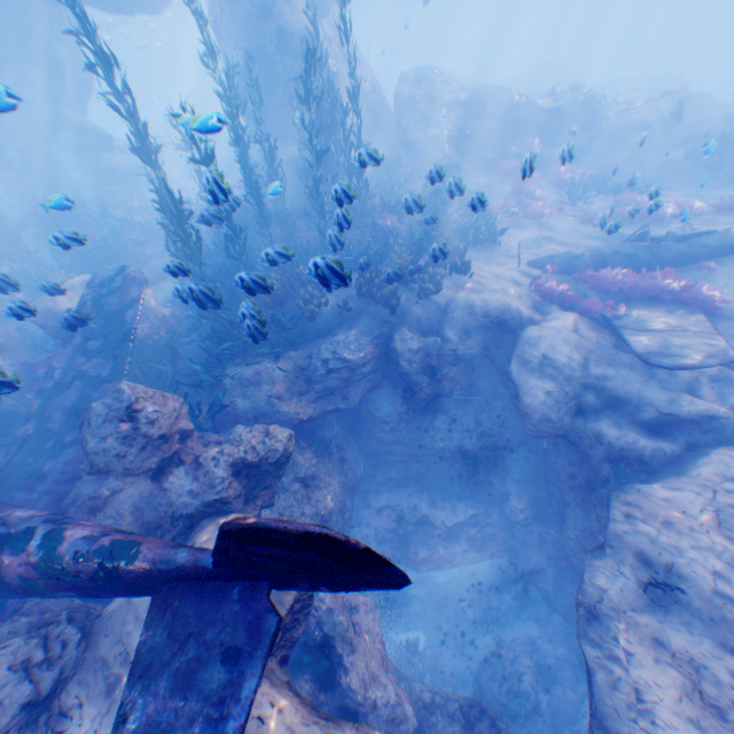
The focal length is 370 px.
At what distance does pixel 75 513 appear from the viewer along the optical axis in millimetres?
5980

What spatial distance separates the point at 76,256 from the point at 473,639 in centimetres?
2388

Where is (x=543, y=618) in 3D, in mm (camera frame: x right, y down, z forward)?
(6476, 9260, 13500)

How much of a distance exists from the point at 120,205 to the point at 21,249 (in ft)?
28.5

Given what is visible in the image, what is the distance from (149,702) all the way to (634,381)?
409 inches

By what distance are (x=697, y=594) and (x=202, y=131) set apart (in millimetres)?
11229

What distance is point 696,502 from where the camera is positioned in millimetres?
6875

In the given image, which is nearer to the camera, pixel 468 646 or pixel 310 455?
pixel 310 455

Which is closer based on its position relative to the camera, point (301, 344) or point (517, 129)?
point (301, 344)

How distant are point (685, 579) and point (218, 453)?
8.07m

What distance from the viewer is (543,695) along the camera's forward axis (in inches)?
406

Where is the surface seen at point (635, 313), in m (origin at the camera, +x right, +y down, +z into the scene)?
(7.45, -1.48, 10.17)

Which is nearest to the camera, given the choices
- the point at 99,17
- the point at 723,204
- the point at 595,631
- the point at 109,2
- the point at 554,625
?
the point at 595,631

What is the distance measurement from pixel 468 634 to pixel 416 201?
17.1 metres

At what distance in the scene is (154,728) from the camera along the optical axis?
10.4ft

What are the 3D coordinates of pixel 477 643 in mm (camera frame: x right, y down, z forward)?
(4549, 11385, 15086)

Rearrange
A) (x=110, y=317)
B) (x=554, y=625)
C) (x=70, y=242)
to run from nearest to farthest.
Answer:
(x=70, y=242), (x=110, y=317), (x=554, y=625)

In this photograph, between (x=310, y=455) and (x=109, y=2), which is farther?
(x=109, y=2)

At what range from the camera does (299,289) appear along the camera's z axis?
1132 cm

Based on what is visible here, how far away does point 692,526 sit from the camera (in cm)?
651

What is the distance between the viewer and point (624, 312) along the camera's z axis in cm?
1035

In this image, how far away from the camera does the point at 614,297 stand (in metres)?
11.3

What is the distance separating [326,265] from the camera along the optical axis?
20.6 feet
